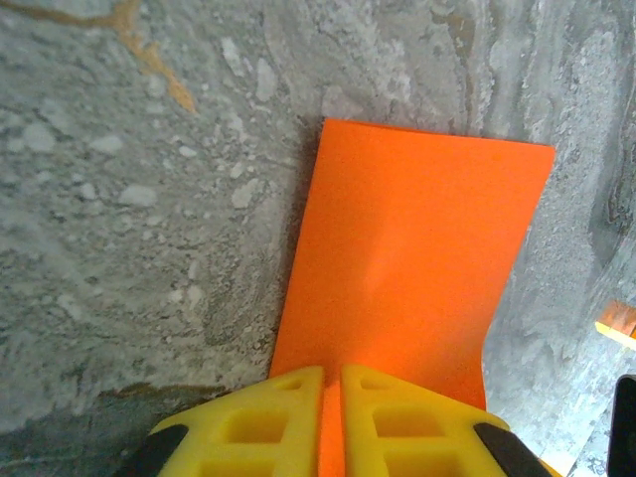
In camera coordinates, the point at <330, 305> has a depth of 8.3 cm.
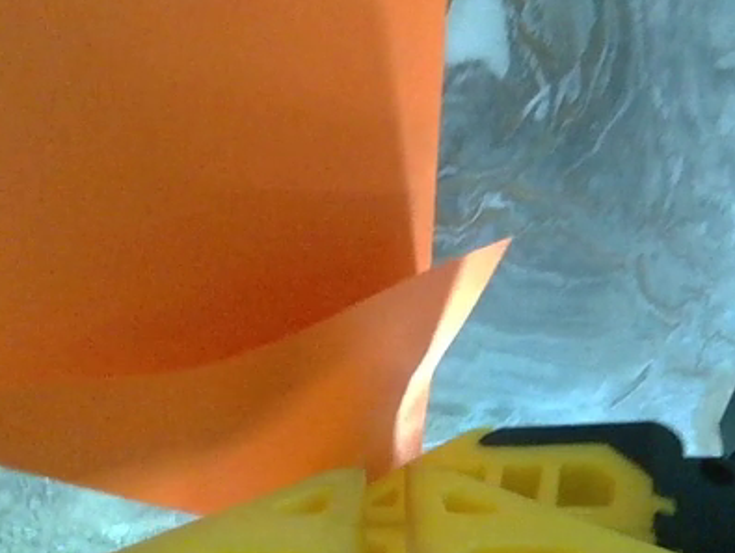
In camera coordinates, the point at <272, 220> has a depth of 11.2 cm.
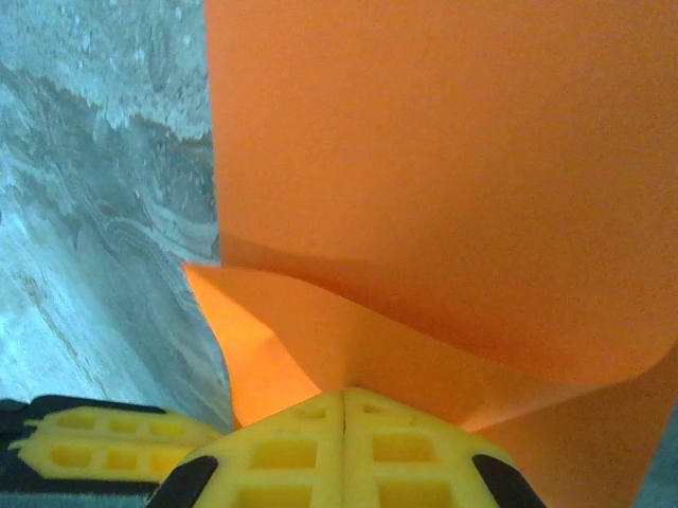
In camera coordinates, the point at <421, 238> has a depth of 7.8 cm.
